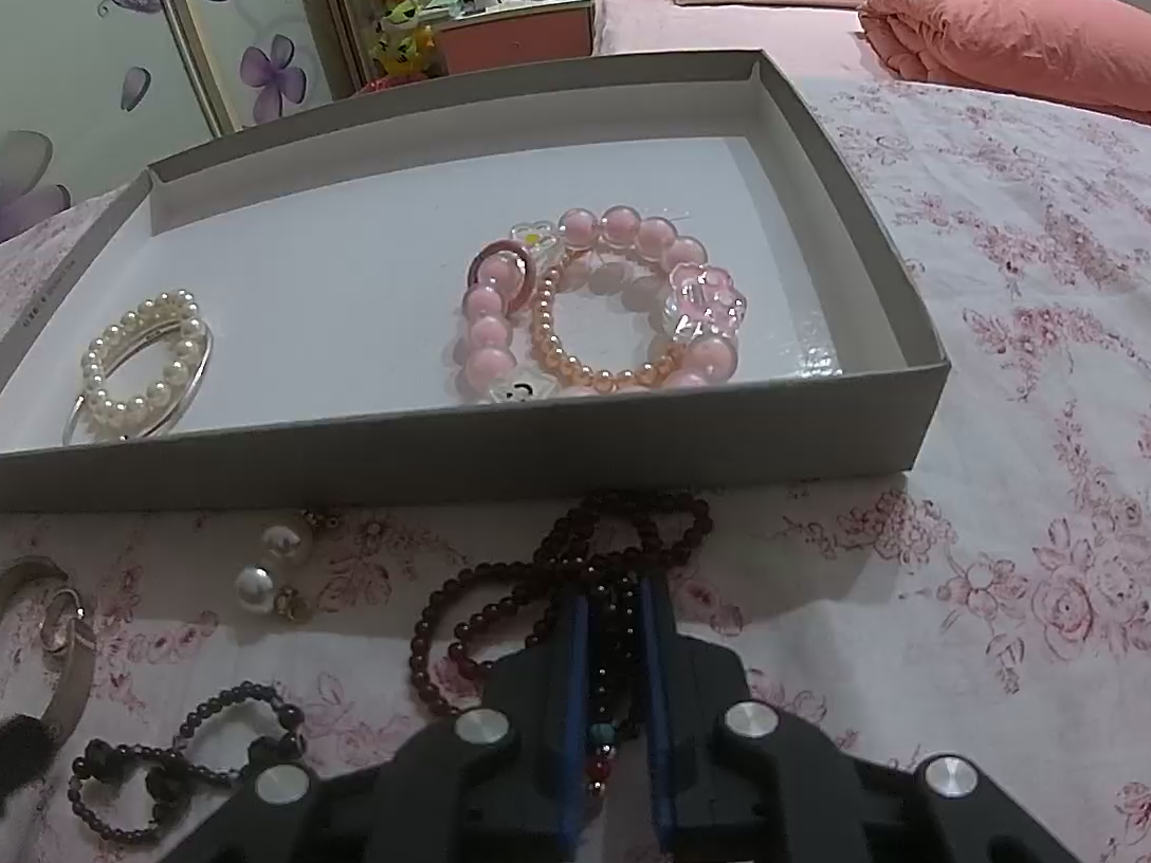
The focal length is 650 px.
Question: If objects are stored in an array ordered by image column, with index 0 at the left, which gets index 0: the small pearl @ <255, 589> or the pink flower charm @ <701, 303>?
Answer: the small pearl

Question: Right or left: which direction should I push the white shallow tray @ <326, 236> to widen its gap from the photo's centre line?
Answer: left

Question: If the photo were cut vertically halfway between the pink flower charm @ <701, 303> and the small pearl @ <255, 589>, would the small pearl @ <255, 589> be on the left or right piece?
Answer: left

